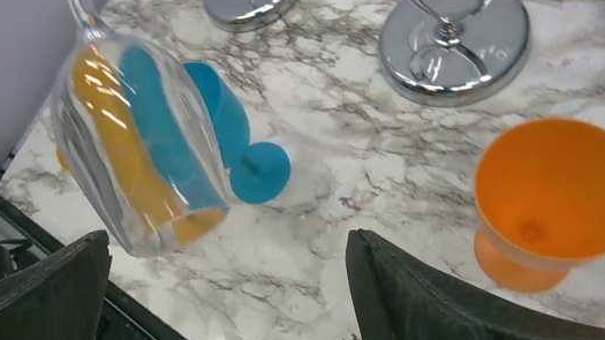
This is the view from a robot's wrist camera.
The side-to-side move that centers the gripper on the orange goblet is 20 centimetres to the right.
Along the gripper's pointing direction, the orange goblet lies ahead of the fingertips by 11 centimetres.
